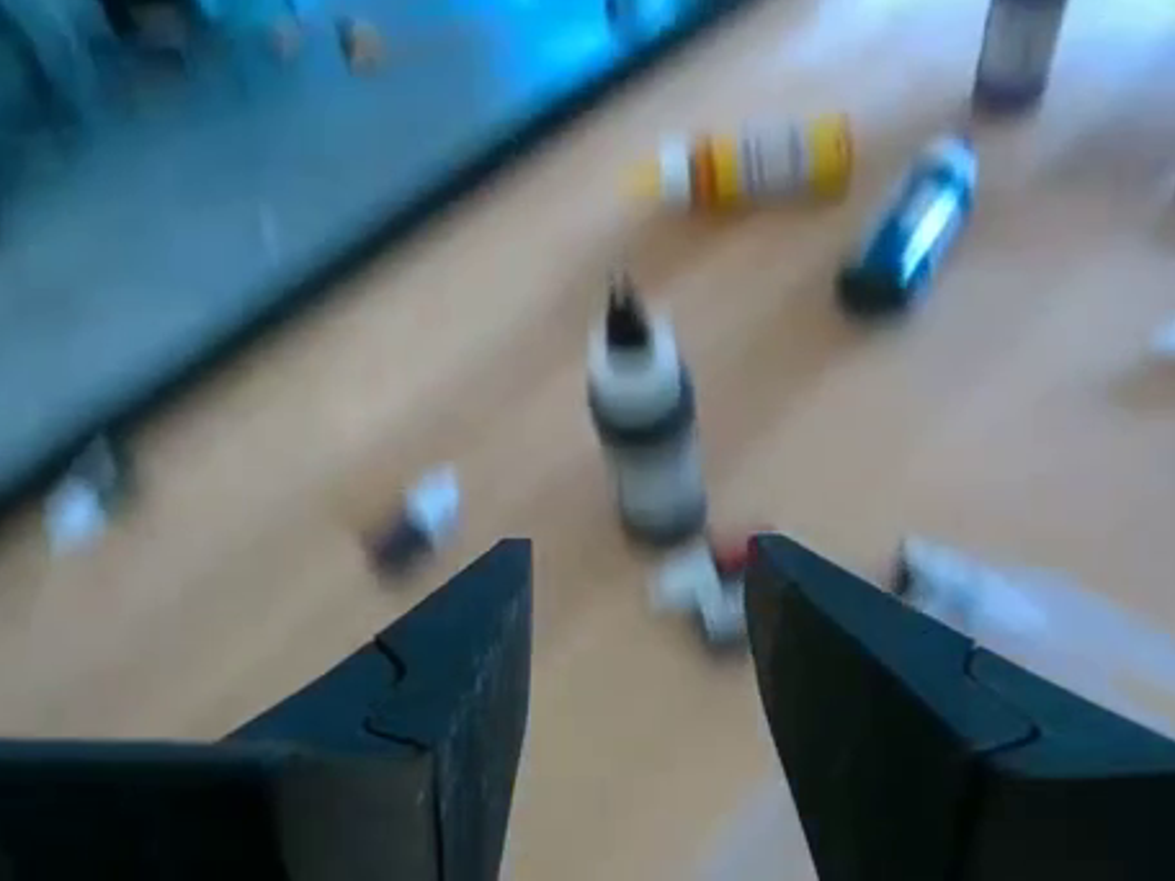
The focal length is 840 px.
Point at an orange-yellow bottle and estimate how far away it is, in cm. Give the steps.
Position in the image: (779, 161)
Endpoints: (639, 172), (852, 155)
Span in the image = √((852 − 639)² + (172 − 155)²) = 214 px
True span ≈ 10.7 cm
Distance = focal length × true span / span in the image = 840 × 10.7 / 214 = 42.0 cm
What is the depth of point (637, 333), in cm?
26.0
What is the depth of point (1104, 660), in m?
0.264
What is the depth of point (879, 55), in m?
0.509
